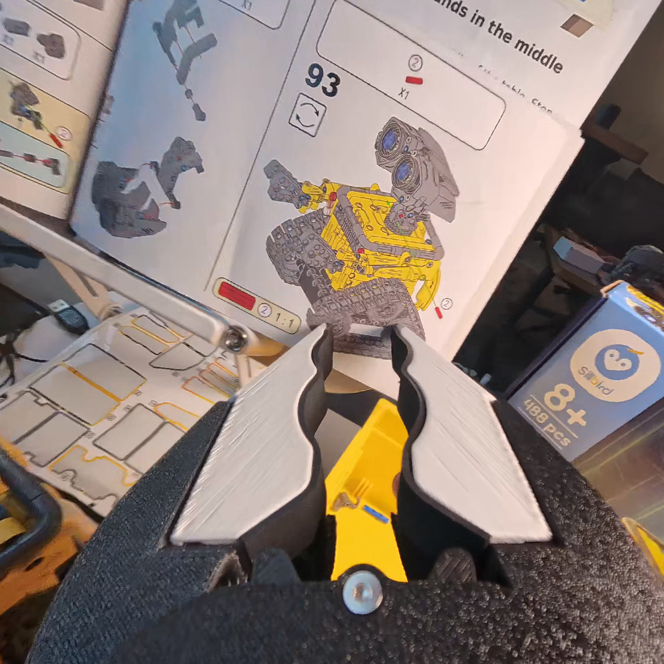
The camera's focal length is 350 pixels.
The estimated depth of the yellow plastic tray at [374, 480] from the camera is 275 millimetres.
The vector from the yellow plastic tray at [374, 480] to the metal stand at [201, 311] has a length of 194 millimetres.
From the lens, the metal stand at [201, 311] is about 163 millimetres away.
When point [262, 80] and point [185, 597] are compared by distance to the camera, the closer is point [185, 597].
Measured in 3D, the distance from the cardboard kit box at [658, 467] to point [185, 597] is 261 millimetres.
A straight line from point [489, 221] to point [90, 152] would be 174 millimetres long.
